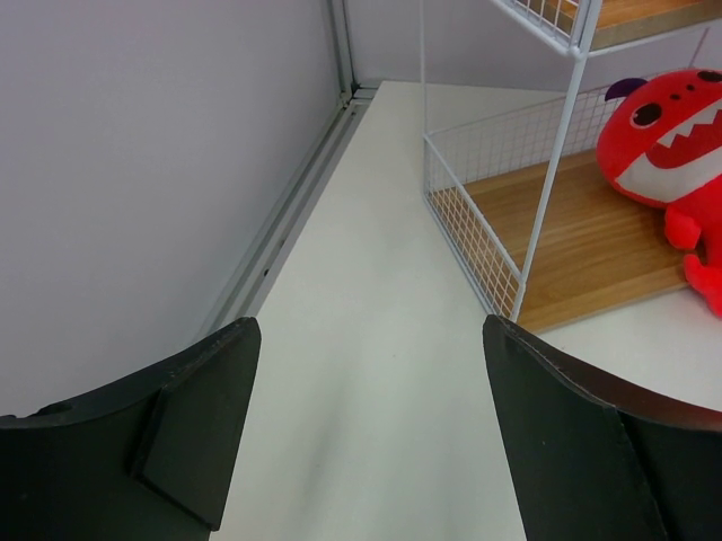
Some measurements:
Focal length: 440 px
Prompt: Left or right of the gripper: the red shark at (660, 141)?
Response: right

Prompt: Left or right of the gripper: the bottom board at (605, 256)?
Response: right

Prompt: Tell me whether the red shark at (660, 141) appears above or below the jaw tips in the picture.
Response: above

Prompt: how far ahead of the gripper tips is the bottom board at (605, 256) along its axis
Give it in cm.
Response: 18.7

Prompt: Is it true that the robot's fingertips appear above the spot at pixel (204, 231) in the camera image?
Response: no

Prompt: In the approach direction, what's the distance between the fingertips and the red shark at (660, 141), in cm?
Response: 24.2

